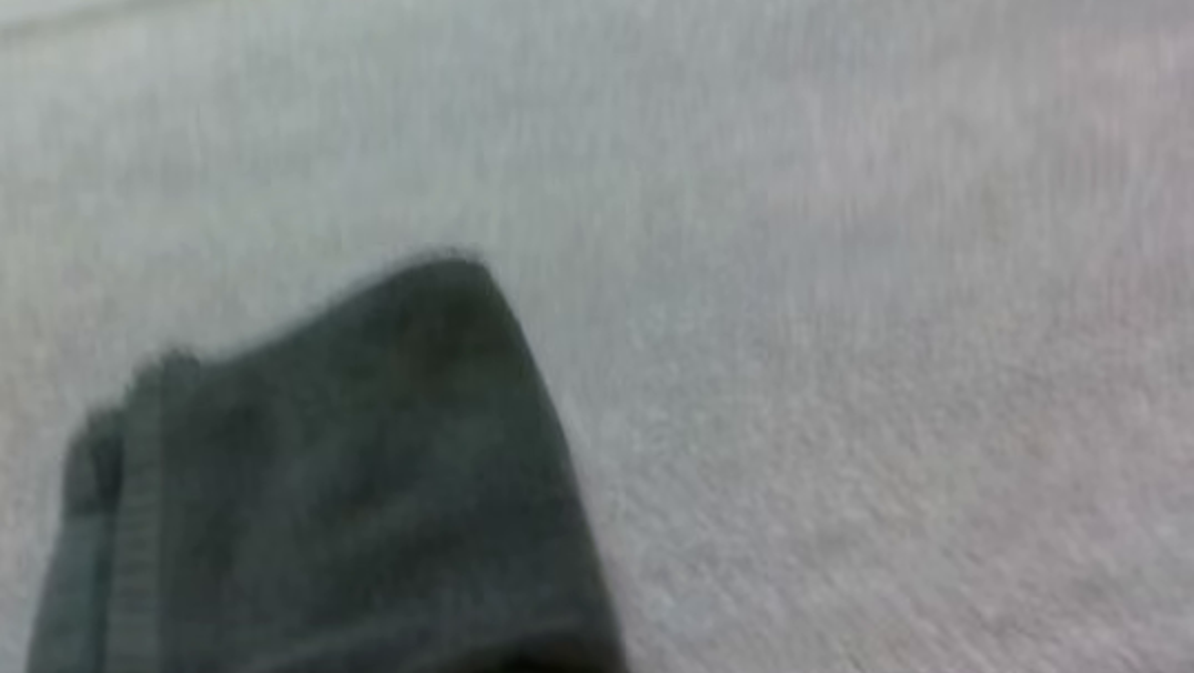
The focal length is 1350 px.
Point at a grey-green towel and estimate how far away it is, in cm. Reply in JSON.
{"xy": [322, 543], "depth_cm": 36.0}
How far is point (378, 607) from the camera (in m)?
0.35
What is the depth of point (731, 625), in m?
0.36
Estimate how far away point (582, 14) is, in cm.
53.7
